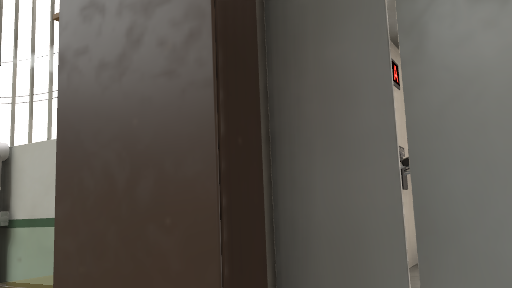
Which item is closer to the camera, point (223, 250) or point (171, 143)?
point (223, 250)

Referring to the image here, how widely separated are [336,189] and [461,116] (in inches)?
4.24

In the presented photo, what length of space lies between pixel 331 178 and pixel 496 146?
123 millimetres

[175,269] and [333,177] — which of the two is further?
[333,177]

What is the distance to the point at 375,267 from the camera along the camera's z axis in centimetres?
34.3

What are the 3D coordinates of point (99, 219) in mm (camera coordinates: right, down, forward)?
(-124, 60, 365)

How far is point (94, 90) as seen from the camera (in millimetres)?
384

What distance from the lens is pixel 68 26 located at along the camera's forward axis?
1.350 feet

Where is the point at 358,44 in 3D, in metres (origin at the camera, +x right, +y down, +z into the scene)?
(0.082, -0.080, 0.368)

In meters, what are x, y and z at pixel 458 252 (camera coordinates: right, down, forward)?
(0.135, 0.072, 0.306)

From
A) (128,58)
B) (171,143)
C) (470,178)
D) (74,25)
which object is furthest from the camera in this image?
(74,25)

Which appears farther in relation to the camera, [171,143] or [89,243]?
[89,243]

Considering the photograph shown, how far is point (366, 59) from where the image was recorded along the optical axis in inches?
14.31

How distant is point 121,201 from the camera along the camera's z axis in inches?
13.97

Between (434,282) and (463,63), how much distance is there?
0.496 feet

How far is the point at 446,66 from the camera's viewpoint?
12.60 inches

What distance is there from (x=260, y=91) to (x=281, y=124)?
1.35 inches

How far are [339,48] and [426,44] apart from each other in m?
0.070

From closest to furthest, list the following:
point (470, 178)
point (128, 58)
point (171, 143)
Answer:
1. point (470, 178)
2. point (171, 143)
3. point (128, 58)

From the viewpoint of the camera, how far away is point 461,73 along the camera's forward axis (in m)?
0.311

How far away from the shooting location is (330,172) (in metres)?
0.369

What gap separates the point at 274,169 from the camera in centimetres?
39.6

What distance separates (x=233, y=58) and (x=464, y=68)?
0.531 feet
